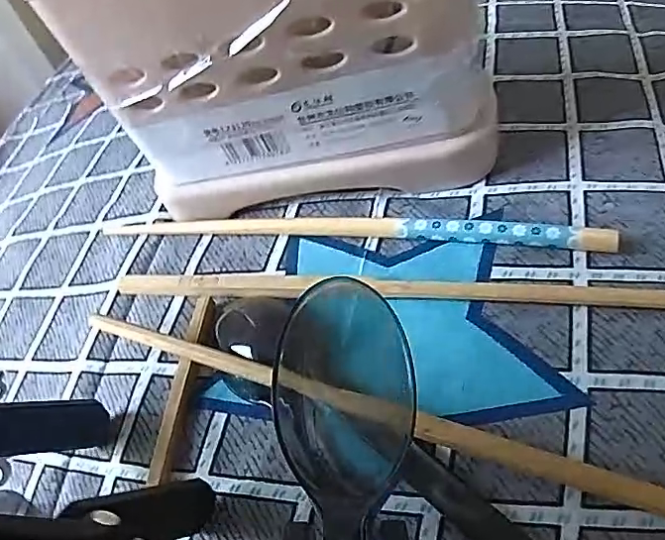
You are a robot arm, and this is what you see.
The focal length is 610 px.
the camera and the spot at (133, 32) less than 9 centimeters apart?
no
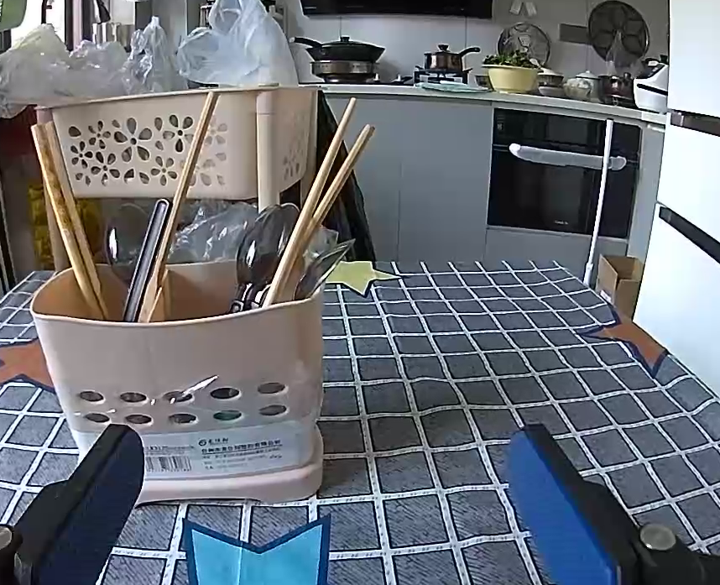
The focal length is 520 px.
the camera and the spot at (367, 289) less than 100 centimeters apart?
yes
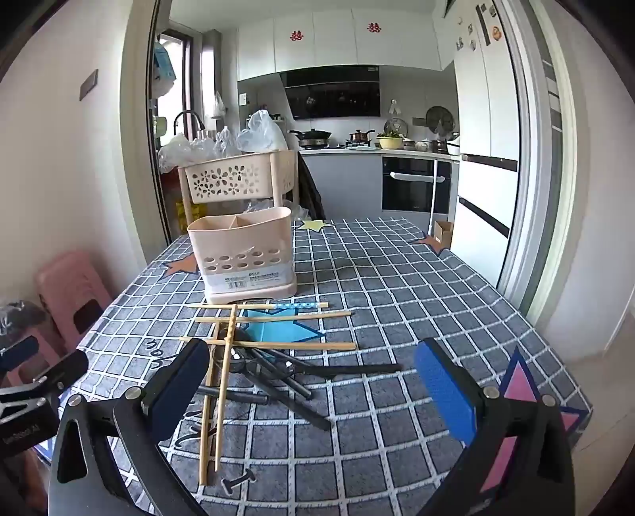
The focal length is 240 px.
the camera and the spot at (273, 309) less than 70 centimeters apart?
yes
